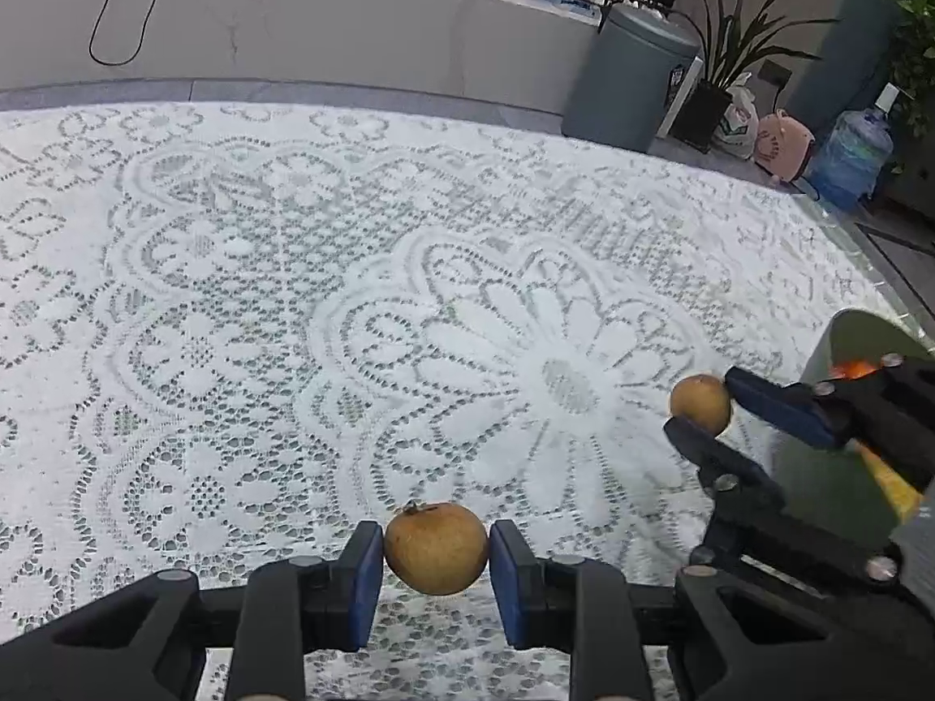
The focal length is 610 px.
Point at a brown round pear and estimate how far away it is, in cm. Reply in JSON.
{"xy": [437, 549], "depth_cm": 14.2}
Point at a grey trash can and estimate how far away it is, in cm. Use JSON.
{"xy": [635, 79], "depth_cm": 129.5}
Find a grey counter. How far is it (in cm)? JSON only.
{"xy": [197, 30], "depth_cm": 112.8}
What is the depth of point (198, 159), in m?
0.344
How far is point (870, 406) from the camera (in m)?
0.154
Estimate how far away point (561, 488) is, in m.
0.258
